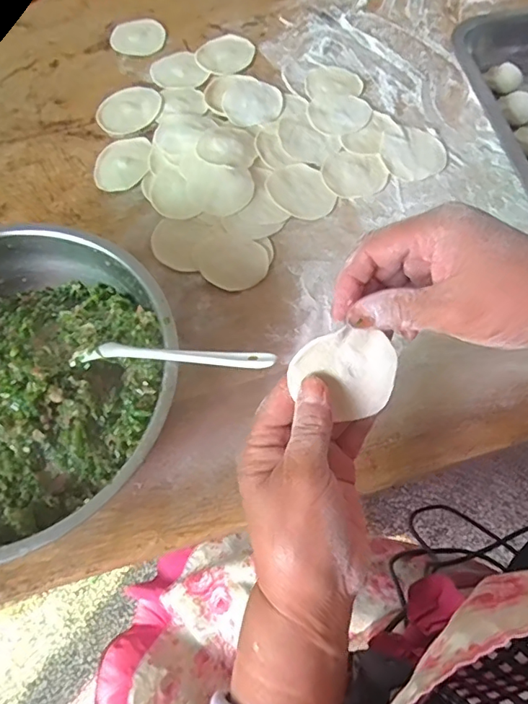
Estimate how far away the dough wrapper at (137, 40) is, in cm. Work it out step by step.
Edge pixels: (109, 41), (166, 35)
Actual size ≈ 6.5 cm
Size in pixels = √((166 - 109)² + (41 - 35)²) = 57 px
Focal length ≈ 510 px
Depth = focal length · actual size / size in pixels = 510 · 6.5 / 57 = 58.2 cm
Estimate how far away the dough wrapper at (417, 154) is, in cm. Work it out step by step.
Edge pixels: (380, 154), (447, 154)
Actual size ≈ 6.3 cm
Size in pixels = 447 - 380 = 67 px
Depth = focal length · actual size / size in pixels = 510 · 6.3 / 67 = 48.0 cm
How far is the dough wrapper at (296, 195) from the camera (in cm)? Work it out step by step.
Edge pixels: (284, 166), (319, 219)
Actual size ≈ 5.7 cm
Size in pixels = √((319 - 284)² + (219 - 166)²) = 64 px
Depth = focal length · actual size / size in pixels = 510 · 5.7 / 64 = 45.4 cm
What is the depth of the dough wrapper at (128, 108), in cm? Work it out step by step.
Edge pixels: (99, 126), (160, 95)
Actual size ≈ 7.1 cm
Size in pixels = √((160 - 99)² + (126 - 95)²) = 68 px
Depth = focal length · actual size / size in pixels = 510 · 7.1 / 68 = 53.2 cm
